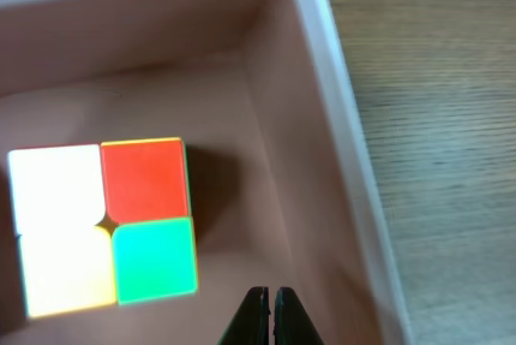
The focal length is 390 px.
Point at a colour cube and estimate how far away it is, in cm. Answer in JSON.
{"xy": [87, 186], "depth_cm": 10.7}
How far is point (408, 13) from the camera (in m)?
0.199
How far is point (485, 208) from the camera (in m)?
0.213
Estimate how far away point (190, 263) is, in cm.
11.3
